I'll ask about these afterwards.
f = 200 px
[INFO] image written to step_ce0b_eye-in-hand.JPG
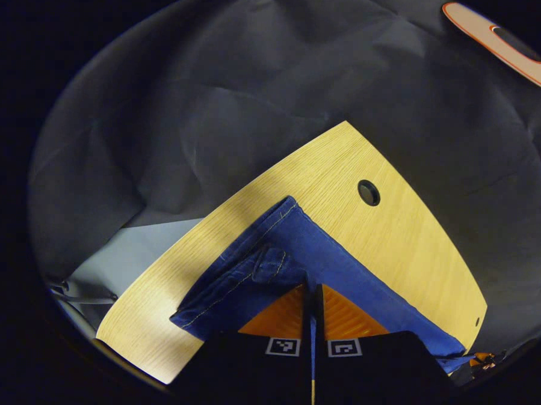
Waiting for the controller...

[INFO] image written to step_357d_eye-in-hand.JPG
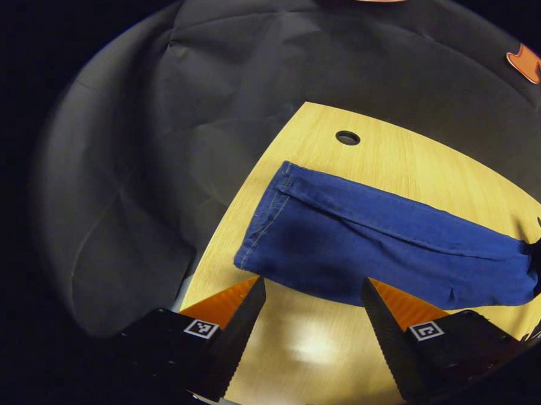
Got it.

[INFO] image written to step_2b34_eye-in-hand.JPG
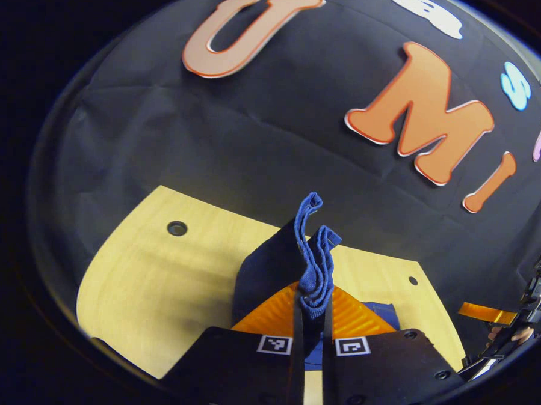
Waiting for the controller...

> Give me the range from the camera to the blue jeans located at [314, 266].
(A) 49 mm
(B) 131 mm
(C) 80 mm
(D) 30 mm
(B) 131 mm
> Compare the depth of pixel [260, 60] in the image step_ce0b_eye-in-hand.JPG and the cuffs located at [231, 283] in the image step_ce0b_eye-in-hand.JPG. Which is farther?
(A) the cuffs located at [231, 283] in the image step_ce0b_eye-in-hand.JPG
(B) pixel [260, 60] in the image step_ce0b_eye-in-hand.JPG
(B) pixel [260, 60] in the image step_ce0b_eye-in-hand.JPG
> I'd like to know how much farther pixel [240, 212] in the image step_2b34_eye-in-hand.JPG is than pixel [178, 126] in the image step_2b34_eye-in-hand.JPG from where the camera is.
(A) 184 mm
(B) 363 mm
(A) 184 mm
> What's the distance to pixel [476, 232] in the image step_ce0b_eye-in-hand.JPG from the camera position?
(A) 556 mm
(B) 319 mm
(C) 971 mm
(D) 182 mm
(B) 319 mm
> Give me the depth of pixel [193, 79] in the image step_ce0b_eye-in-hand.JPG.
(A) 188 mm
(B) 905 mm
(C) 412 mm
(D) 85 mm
(C) 412 mm
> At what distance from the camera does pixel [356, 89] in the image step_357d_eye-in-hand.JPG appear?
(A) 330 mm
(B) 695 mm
(A) 330 mm
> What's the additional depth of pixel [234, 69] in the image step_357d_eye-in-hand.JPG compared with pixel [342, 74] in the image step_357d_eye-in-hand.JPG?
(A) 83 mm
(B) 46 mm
(B) 46 mm
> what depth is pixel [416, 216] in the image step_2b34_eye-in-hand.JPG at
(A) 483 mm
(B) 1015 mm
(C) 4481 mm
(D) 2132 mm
(A) 483 mm
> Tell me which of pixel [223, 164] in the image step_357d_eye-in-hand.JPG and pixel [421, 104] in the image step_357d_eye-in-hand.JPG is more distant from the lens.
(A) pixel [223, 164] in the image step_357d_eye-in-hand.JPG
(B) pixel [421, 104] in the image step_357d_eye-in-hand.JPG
(A) pixel [223, 164] in the image step_357d_eye-in-hand.JPG
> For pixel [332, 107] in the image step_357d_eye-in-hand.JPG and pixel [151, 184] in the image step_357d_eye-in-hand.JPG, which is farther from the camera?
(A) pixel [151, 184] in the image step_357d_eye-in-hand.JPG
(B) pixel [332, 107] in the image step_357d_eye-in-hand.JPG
(A) pixel [151, 184] in the image step_357d_eye-in-hand.JPG
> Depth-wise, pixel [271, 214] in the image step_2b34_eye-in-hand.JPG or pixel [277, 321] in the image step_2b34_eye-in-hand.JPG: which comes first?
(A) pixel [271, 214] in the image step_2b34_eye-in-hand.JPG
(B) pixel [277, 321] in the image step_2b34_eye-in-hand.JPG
(B) pixel [277, 321] in the image step_2b34_eye-in-hand.JPG
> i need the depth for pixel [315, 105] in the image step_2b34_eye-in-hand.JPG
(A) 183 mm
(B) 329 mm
(B) 329 mm
